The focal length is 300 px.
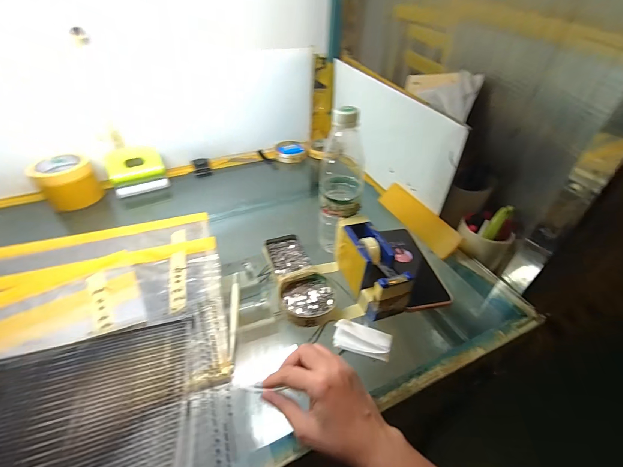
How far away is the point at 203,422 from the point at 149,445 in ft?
0.165

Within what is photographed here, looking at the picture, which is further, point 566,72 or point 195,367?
point 566,72

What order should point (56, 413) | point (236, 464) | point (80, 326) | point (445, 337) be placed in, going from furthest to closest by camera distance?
point (445, 337) > point (80, 326) > point (56, 413) > point (236, 464)

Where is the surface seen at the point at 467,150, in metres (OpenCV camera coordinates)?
(0.310, -0.164, 0.597)

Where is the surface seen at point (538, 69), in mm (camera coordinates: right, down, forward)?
(339, -244, 449)

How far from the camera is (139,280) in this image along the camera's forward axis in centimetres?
44.8

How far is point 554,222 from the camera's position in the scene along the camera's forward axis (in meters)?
0.383

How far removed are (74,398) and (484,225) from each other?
0.594m

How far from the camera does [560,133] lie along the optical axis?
0.426m

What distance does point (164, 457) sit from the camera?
10.53 inches

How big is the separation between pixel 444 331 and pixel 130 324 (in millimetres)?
544

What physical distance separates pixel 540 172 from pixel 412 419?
60.9 centimetres

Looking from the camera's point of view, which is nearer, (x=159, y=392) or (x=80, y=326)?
(x=159, y=392)

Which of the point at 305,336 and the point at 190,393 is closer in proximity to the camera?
the point at 190,393

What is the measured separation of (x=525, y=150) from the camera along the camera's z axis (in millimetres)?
485

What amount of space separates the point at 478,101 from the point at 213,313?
0.584 m

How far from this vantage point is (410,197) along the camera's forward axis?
1.918 ft

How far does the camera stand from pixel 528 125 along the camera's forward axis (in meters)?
0.475

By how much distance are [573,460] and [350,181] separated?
838mm

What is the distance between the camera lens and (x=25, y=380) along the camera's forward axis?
1.096 ft

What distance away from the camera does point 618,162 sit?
0.310 m

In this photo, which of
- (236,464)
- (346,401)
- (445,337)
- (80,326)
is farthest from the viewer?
(445,337)

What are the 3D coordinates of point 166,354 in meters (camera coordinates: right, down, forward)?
(-0.172, 0.145, 0.359)
